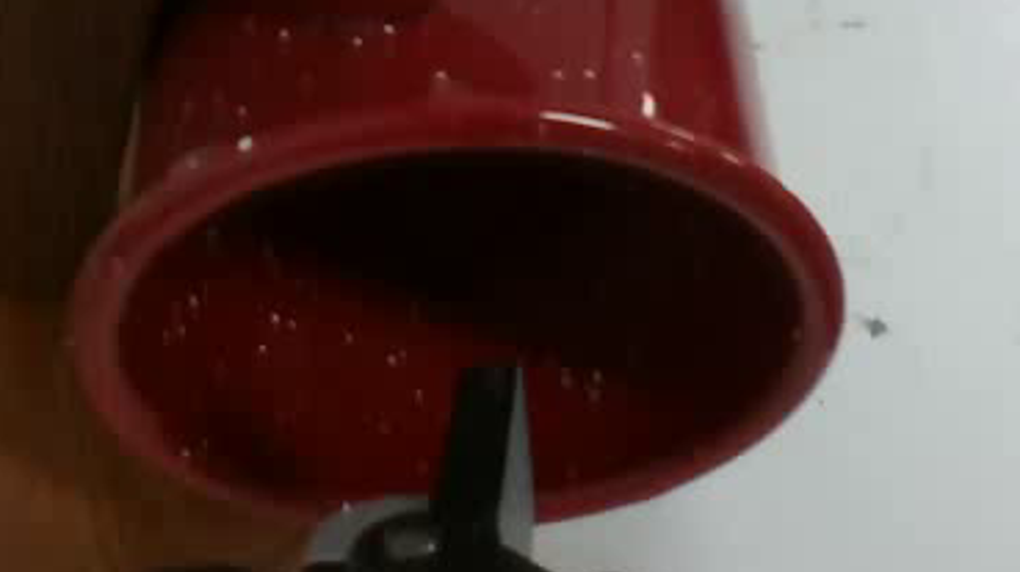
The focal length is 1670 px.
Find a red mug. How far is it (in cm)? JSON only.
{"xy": [449, 114], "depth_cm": 17.5}
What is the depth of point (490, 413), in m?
0.165
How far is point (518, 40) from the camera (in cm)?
18.4
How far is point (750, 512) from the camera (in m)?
0.311
